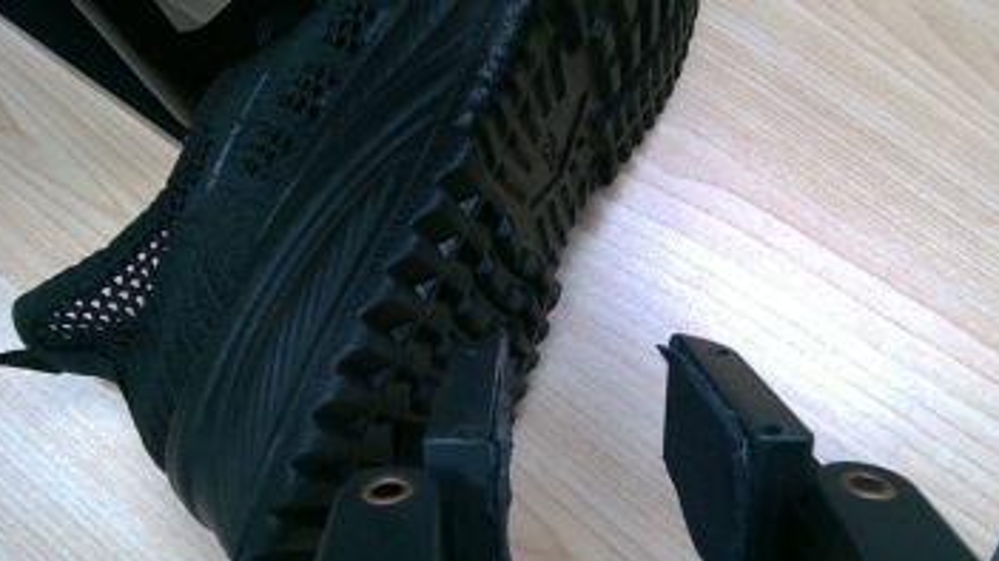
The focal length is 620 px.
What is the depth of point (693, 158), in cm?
21.3
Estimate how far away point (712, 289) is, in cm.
20.1
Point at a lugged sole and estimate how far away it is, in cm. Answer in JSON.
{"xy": [553, 118], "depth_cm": 14.6}
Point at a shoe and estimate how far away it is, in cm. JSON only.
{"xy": [405, 146], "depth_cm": 11.8}
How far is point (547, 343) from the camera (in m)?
0.196
